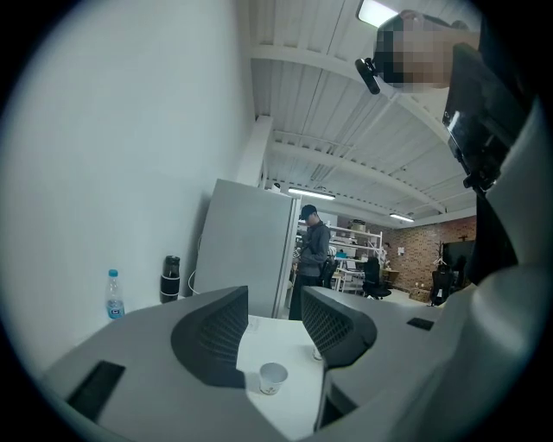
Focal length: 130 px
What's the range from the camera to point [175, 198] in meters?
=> 0.54
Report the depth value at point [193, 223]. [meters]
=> 0.74
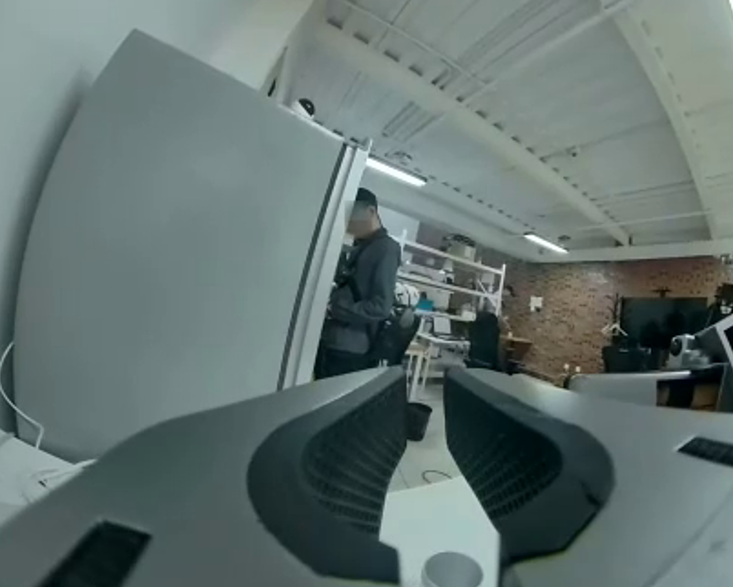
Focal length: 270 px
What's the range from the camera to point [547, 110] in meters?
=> 1.65
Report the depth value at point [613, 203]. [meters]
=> 2.69
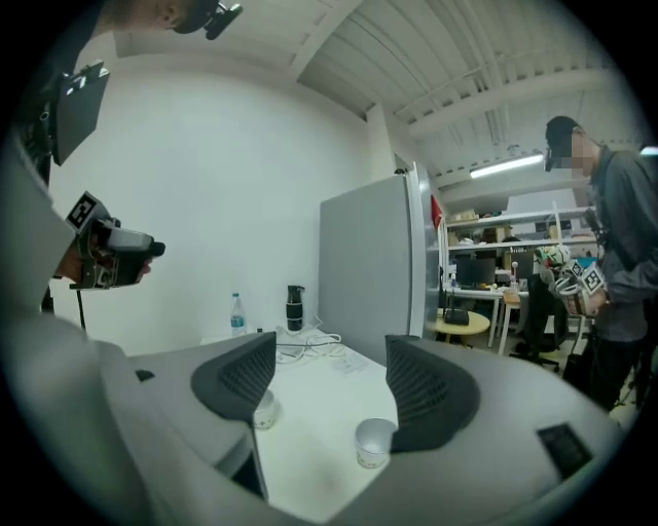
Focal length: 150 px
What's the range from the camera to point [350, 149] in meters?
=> 1.23
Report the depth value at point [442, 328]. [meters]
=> 0.88
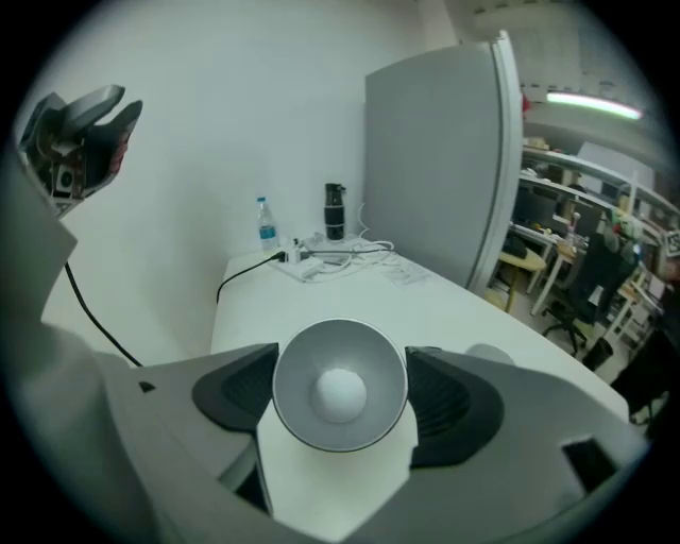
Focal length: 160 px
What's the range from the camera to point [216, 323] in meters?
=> 0.31
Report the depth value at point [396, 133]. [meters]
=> 0.46
